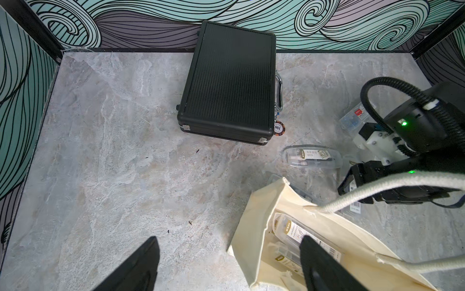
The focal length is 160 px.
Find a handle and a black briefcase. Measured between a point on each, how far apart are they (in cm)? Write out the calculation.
Handle: at (280, 102), depth ≈ 44.8 cm
Black briefcase: at (226, 107), depth ≈ 35.5 cm
Gap across the image ≈ 14.9 cm
Depth gap = 44.8 − 35.5 = 9.3 cm
Total distance = √(gap across the image² + depth gap²) = √(14.9² + 9.3²) = 17.6 cm
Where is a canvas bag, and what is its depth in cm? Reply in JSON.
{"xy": [380, 277], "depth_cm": 24.8}
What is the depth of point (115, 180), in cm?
33.8
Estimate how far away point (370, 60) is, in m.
0.576
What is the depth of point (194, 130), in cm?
37.1
